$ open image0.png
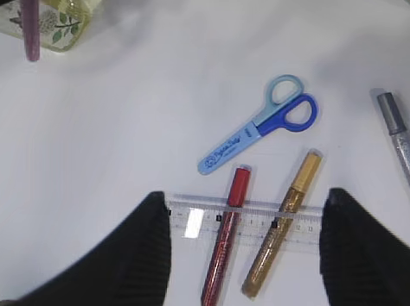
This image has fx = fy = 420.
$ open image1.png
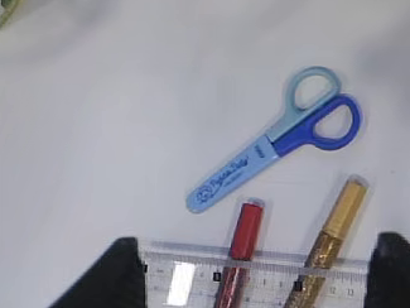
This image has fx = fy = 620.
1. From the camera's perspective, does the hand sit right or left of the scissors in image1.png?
left
